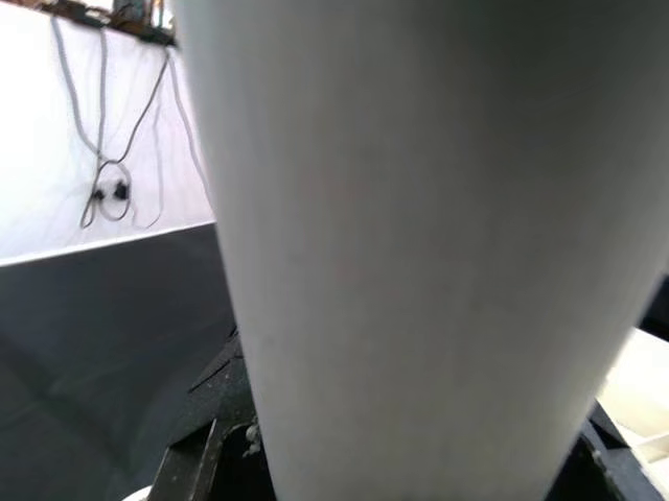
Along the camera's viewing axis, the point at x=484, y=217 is 43 millimeters out.
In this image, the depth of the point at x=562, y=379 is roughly 51 millimeters.
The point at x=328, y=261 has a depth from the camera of 46 millimeters.
